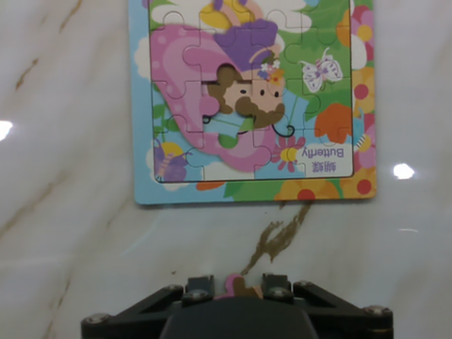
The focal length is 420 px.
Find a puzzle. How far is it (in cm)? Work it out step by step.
Location: (254, 67)
Endpoints: (133, 102), (374, 97)
Span in pixels = sqrt((374 - 133)^2 + (102 - 97)^2) = 241 px
Real span: about 14.7 cm
Depth = focal length * real span / span in pixels = 420 * 14.7 / 241 = 25.6 cm
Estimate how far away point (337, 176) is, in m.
0.261
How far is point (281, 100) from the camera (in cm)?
26.0
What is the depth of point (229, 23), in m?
0.258
